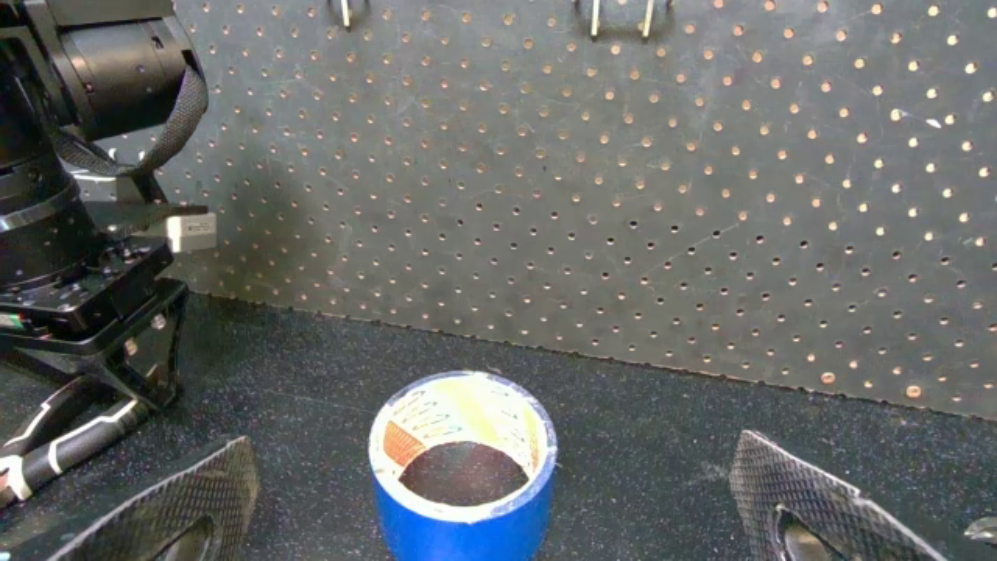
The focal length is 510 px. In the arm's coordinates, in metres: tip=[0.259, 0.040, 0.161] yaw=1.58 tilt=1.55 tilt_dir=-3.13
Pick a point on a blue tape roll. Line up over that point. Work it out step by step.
Blue tape roll: pixel (465, 452)
Where the gripper would land: below the picture
Error right in the picture ≈ -0.016 m
Error up in the picture ≈ 0.137 m
Picture right, in the arm's axes = (cos(yaw), sin(yaw)) = (cos(1.58), sin(1.58)) = (-0.009, 1.000)
Picture up, in the arm's axes = (-sin(yaw), cos(yaw)) = (-1.000, -0.009)
Move = error right × picture right + error up × picture up = -0.016 × (-0.009, 1.000) + 0.137 × (-1.000, -0.009) = (-0.137, -0.017) m
New position = tip + move = (0.259, 0.040) + (-0.137, -0.017) = (0.122, 0.023) m
Distance to move = √((-0.137)² + (-0.017)²) = 0.138 m
Lined up before moving (within 0.02 m)? 0.138 ≥ 0.02, so no
